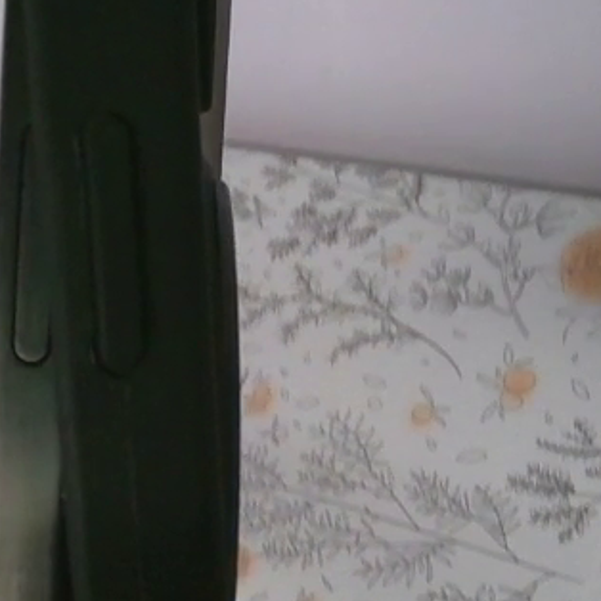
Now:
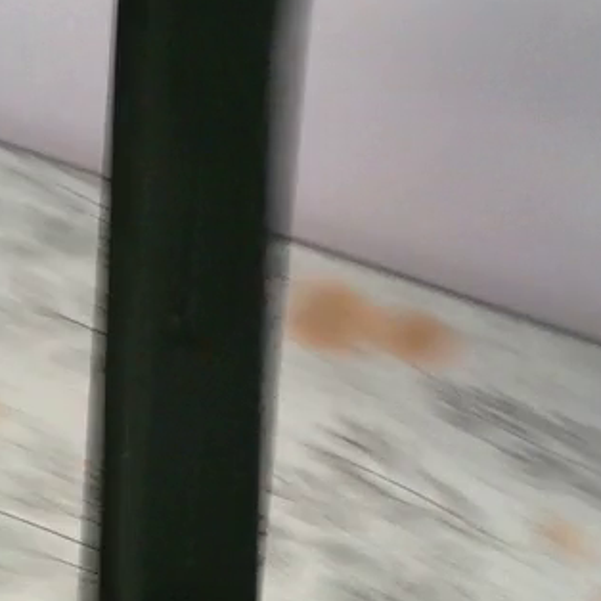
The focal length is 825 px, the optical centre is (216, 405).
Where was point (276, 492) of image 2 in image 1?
[573, 455]
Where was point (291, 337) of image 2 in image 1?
[575, 294]
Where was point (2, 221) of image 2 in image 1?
[274, 223]
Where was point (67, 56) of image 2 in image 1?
[317, 58]
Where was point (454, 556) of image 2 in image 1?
out of view
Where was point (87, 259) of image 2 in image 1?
[356, 247]
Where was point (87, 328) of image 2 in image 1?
[363, 313]
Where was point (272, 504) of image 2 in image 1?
[570, 467]
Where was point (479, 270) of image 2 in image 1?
out of view
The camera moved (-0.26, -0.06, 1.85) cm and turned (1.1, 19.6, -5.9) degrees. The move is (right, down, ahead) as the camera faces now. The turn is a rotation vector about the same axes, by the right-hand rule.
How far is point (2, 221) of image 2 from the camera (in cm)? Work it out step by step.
In image 1: (274, 223)
Lens distortion: small
With the camera's turn undone = (274, 223) rotated by (-1.1, -19.6, 5.9) degrees = (5, 226)
Disparity in y = 226 − 221 = 5 px, too small to triangulate
Depth by eye ≈ 41.4 cm
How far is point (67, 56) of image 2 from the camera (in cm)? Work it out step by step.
In image 1: (317, 58)
Lens distortion: small
With the camera's turn undone = (317, 58) rotated by (-1.1, -19.6, 5.9) degrees = (67, 71)
Disparity in y = 71 − 56 = 15 px
Pixels from centre = 71 − 405 = -334 px
Depth = (focal length × move down − pixels from centre × move ahead) / disparity = (825 × (-0.06) − (-334) × 1.85) / 15 = (-49.5 − (-617.9)) / 15 = 568.4 / 15 = 37.9 cm
